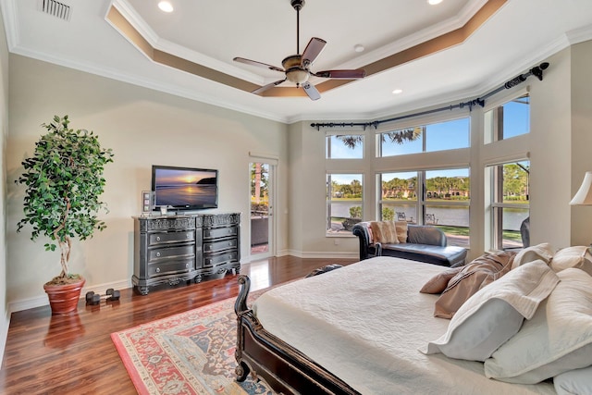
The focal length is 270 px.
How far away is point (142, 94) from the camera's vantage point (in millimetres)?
4027

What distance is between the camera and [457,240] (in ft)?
16.0

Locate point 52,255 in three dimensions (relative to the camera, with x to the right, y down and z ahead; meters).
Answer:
(-2.99, 0.72, 3.30)

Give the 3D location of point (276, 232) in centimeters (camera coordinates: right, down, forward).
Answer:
(-44, 79, 602)

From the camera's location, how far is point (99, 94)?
3.65 m

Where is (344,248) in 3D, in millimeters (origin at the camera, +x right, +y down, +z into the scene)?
(1058, 1108, 5867)

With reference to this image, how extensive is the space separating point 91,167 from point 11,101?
1177 millimetres

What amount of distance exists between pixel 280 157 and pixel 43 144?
3.99m

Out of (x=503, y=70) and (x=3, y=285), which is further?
(x=503, y=70)

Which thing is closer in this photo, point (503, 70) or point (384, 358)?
point (384, 358)

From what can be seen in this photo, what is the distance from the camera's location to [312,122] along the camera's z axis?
594 centimetres

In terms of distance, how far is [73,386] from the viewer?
6.31 feet

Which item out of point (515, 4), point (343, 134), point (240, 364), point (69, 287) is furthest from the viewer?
point (343, 134)

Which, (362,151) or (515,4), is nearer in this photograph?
(515,4)

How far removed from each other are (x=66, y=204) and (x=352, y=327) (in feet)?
10.9

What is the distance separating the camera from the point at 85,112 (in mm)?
3545

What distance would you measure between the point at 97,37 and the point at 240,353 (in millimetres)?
3562

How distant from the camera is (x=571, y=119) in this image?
295cm

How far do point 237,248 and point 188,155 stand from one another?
5.80ft

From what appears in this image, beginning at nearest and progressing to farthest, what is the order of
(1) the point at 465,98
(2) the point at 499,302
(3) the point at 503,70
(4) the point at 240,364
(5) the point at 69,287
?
(2) the point at 499,302 < (4) the point at 240,364 < (5) the point at 69,287 < (3) the point at 503,70 < (1) the point at 465,98

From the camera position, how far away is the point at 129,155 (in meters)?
3.89

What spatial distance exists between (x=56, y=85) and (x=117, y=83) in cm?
67

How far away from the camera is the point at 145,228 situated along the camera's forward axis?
367 centimetres
